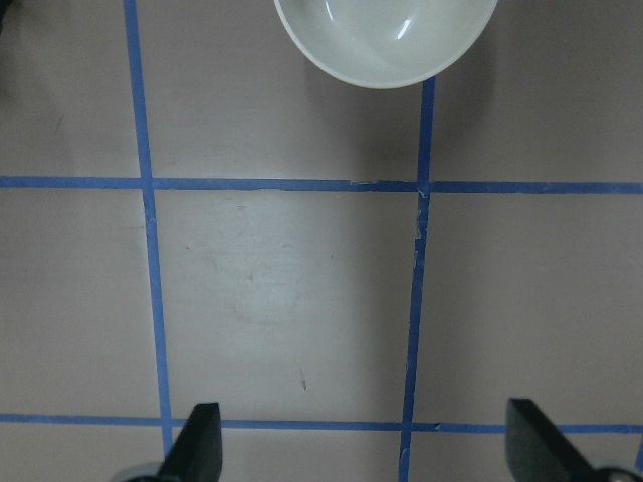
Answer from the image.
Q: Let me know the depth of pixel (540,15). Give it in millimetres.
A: about 364 mm
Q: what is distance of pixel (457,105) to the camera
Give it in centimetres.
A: about 37.8 cm
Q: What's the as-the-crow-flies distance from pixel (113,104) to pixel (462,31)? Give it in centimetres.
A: about 27.0 cm
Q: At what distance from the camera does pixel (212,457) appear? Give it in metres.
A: about 0.135 m
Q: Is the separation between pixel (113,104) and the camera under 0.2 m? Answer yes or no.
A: no
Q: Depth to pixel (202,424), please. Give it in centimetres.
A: about 13.1 cm
